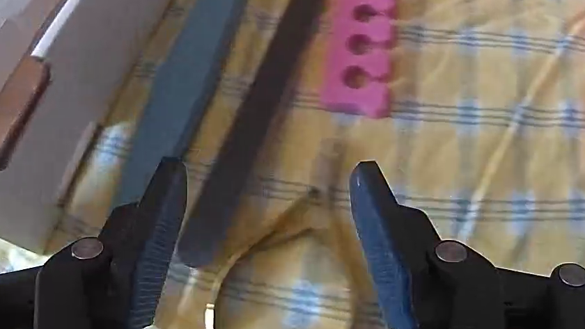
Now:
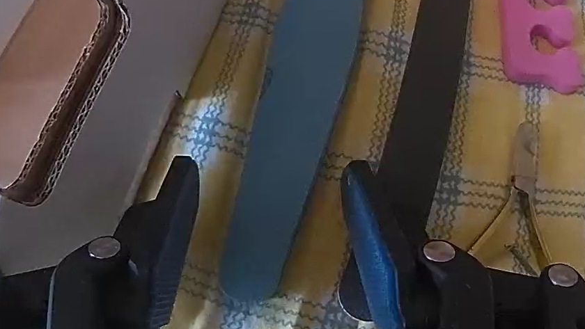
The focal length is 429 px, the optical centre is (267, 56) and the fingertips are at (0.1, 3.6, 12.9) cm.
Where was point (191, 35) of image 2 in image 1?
[104, 85]
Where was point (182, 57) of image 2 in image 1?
[96, 100]
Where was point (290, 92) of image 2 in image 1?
[158, 120]
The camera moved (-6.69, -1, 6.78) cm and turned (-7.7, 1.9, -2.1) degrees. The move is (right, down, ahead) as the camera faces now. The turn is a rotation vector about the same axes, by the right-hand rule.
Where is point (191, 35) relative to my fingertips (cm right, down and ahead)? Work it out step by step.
In image 1: (104, 85)
Lens distortion: too large to triangulate
Depth ≈ 14.3 cm
Right of the camera = (x - centre x) · depth / focal length = (191 - 267) · 14.3 / 429 = -2.5 cm
Down from the camera = (y - centre y) · depth / focal length = (35 - 56) · 14.3 / 429 = -0.7 cm
From the fingertips = (right, down, depth) - fingertips = (-2.5, -0.7, 14.3) - (0.1, 3.6, 12.9) = (-2.6, -4.3, 1.4) cm
Would the fingertips close on that exact spot? no
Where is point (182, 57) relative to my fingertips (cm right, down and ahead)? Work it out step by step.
In image 1: (96, 100)
Lens distortion: too large to triangulate
Depth ≈ 14.1 cm
Right of the camera = (x - centre x) · depth / focal length = (182 - 267) · 14.1 / 429 = -2.8 cm
Down from the camera = (y - centre y) · depth / focal length = (57 - 56) · 14.1 / 429 = 0.0 cm
From the fingertips = (right, down, depth) - fingertips = (-2.8, 0.0, 14.1) - (0.1, 3.6, 12.9) = (-2.9, -3.6, 1.2) cm
Would the fingertips close on that exact spot? no
